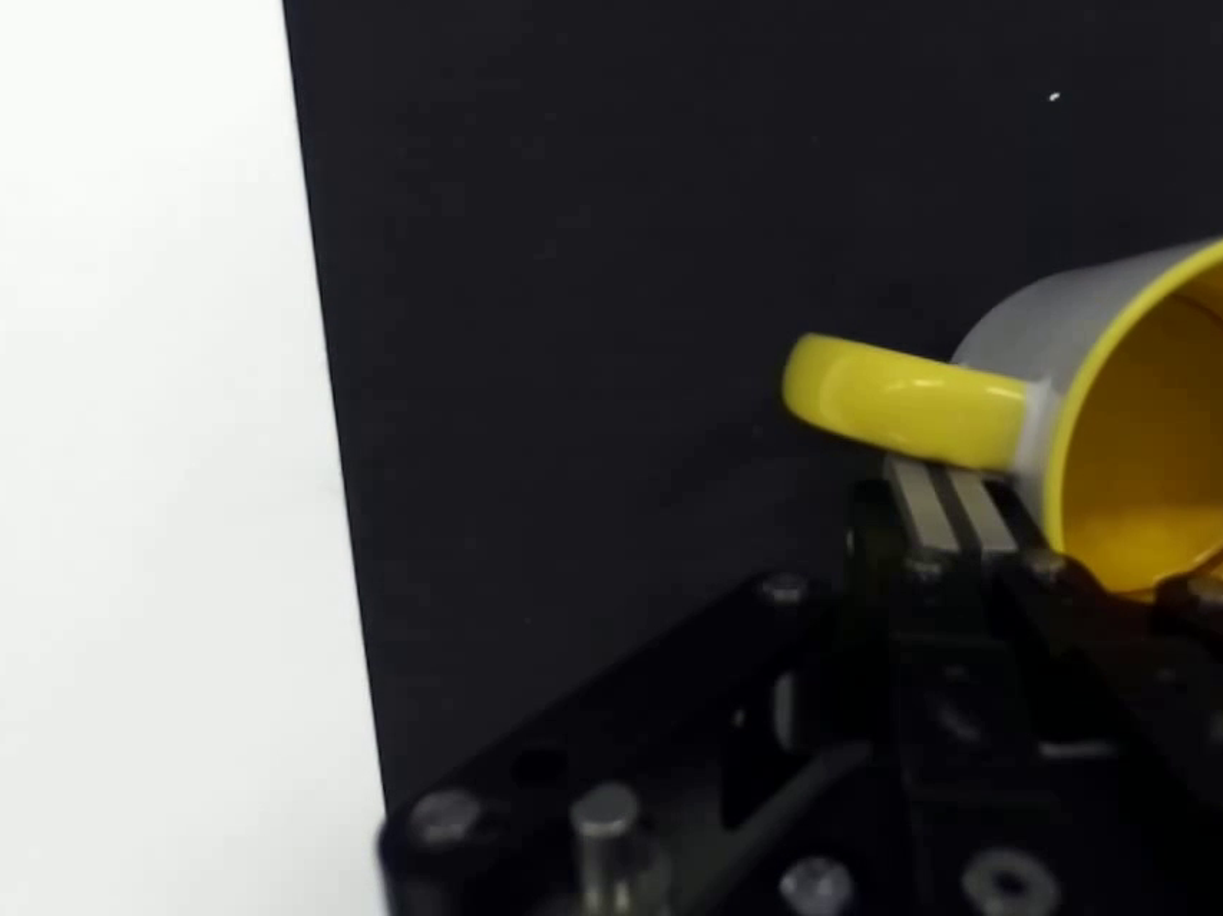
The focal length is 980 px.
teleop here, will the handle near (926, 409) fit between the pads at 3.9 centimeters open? yep
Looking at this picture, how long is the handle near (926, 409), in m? 0.041 meters
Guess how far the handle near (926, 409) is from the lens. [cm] 15.8 centimeters
